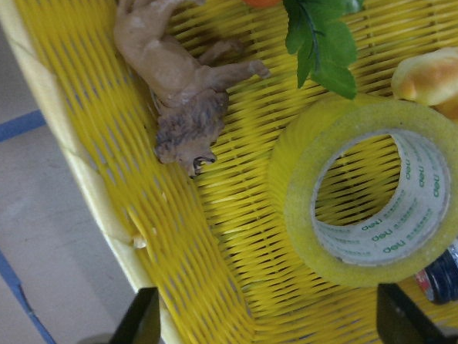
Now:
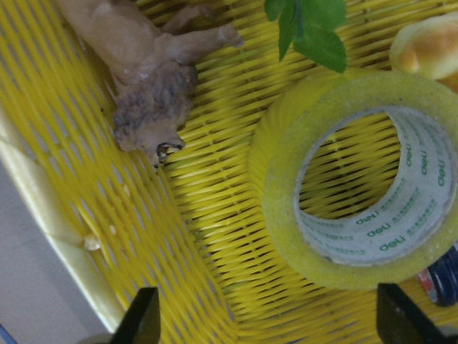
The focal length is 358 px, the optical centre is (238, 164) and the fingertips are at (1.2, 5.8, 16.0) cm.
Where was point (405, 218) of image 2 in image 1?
[405, 225]
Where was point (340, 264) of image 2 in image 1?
[349, 264]
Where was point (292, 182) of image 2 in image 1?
[310, 192]
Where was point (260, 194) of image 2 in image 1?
[280, 202]
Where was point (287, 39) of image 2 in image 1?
[305, 71]
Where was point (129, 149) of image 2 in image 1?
[168, 161]
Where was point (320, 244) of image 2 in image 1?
[332, 247]
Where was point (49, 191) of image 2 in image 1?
[107, 197]
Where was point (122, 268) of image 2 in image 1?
[161, 265]
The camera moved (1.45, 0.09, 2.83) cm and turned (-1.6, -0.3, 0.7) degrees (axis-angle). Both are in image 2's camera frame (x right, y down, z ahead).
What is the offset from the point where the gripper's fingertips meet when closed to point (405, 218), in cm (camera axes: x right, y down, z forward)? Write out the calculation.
Match in image 1: (405, 225)
Lens distortion: small
With the camera's turn undone = (405, 225) rotated by (1.6, 0.3, -0.7) degrees = (407, 213)
Parallax in y = 213 - 218 = -5 px, too small to triangulate
Depth by eye ≈ 20.0 cm
Right of the camera = (x - centre x) × depth / focal length = (405 - 238) × 20.0 / 358 = 9.3 cm
Down from the camera = (y - centre y) × depth / focal length = (218 - 164) × 20.0 / 358 = 3.0 cm
Offset = (right, down, depth) - fingertips = (9.3, 3.0, 20.0) - (1.2, 5.8, 16.0) = (8.1, -2.8, 4.0) cm
If I closed now, would that point be between the fingertips? no
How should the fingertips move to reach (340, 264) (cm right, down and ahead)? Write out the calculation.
Match in image 1: (349, 264)
Lens distortion: small
With the camera's turn undone = (349, 264) rotated by (1.6, 0.3, -0.7) degrees = (351, 252)
Parallax in y = 252 - 264 = -12 px
Pixels from centre = 252 - 164 = 88 px
Depth = (focal length × move down - pixels from centre × move ahead) / parallax = (358 × 0.09 - 88 × 2.83) / (-12) = (32.22 - 249.04) / (-12) = -216.82 / (-12) = 18.1 cm
Right of the camera = (x - centre x) × depth / focal length = (340 - 238) × 18.1 / 358 = 5.2 cm
Down from the camera = (y - centre y) × depth / focal length = (264 - 164) × 18.1 / 358 = 5.1 cm
Offset = (right, down, depth) - fingertips = (5.2, 5.1, 18.1) - (1.2, 5.8, 16.0) = (4.0, -0.7, 2.1) cm
If I closed now, would that point be between the fingertips? no
